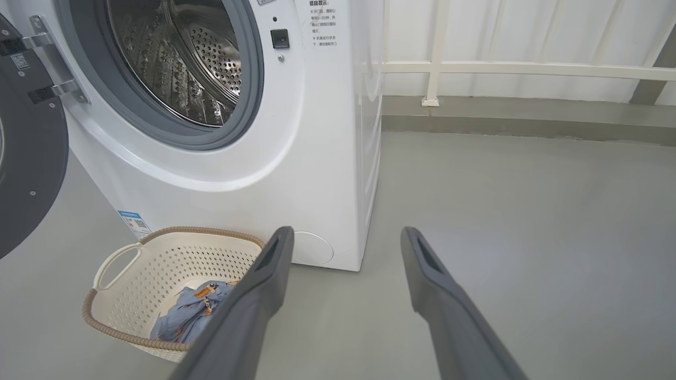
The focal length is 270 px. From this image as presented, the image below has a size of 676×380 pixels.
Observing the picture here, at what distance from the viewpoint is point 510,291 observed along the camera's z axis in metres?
0.505

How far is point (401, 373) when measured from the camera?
16.10 inches

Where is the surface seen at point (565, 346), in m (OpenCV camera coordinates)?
(0.363, 0.249, 0.418)

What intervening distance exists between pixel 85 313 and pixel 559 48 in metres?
1.417

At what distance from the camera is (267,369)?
0.427 meters

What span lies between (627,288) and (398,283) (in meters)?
0.428

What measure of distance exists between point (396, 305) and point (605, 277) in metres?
0.413

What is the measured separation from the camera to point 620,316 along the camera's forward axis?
44.4cm

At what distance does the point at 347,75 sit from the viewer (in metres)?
0.317

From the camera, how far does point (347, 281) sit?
547mm

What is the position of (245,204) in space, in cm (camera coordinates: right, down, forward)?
(-16.4, 2.6, 48.4)

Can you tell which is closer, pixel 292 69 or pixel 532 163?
pixel 292 69

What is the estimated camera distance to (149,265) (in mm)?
517

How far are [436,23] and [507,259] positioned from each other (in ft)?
2.578

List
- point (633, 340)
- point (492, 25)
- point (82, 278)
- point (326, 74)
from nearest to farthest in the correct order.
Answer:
1. point (326, 74)
2. point (633, 340)
3. point (82, 278)
4. point (492, 25)

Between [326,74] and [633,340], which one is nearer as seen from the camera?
[326,74]

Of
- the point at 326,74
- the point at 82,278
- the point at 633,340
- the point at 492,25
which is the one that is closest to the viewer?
the point at 326,74

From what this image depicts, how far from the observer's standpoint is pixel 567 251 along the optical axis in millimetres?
564

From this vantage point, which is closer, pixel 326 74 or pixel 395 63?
pixel 326 74

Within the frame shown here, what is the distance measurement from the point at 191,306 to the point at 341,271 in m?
0.277

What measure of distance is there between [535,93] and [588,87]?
0.182 meters

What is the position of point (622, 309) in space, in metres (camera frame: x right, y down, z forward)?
(0.501, 0.210, 0.454)

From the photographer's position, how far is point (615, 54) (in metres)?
0.872
